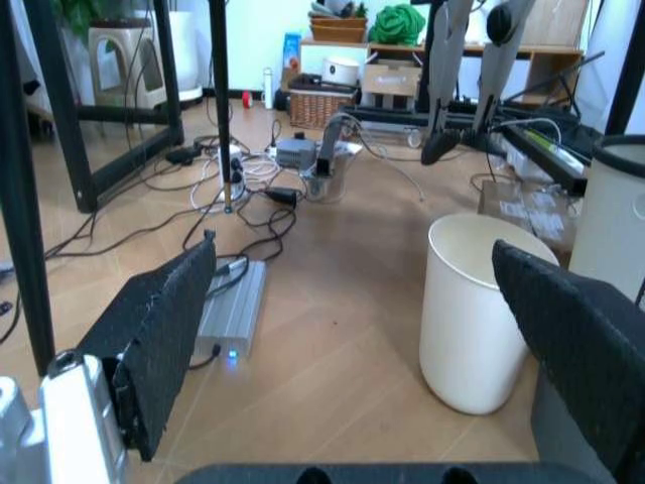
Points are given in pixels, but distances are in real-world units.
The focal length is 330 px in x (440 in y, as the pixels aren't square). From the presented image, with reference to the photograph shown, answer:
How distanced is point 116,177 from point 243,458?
1.184 metres

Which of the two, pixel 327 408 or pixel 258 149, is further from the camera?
pixel 258 149

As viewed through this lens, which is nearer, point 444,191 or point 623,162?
point 623,162

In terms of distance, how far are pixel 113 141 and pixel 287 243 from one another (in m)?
1.409

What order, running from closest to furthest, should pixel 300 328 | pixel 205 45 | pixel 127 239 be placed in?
1. pixel 300 328
2. pixel 127 239
3. pixel 205 45

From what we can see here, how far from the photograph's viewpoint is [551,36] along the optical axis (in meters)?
2.050

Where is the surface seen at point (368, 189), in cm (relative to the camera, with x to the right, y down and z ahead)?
(21.8, -17.9, 148.6)

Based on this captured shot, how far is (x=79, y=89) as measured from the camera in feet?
7.966

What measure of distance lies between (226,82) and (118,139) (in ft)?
4.029

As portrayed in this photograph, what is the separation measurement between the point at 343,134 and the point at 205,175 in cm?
87.5

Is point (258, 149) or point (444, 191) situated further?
point (258, 149)

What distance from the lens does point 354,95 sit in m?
2.054

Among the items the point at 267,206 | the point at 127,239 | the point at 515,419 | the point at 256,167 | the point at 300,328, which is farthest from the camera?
the point at 256,167

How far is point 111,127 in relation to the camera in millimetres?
2095

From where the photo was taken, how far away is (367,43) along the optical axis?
7.314 ft

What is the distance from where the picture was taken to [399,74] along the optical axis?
79.24 inches

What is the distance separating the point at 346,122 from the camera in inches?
76.71

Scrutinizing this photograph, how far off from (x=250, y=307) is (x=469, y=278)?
0.511m

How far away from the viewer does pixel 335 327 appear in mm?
842

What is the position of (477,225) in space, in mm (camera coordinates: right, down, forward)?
(339, -26, 704)

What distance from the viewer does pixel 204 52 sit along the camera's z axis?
8.875ft

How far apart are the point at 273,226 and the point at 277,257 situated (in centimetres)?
17.3

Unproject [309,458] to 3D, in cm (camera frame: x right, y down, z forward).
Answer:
(-1.9, 29.8, 59.7)
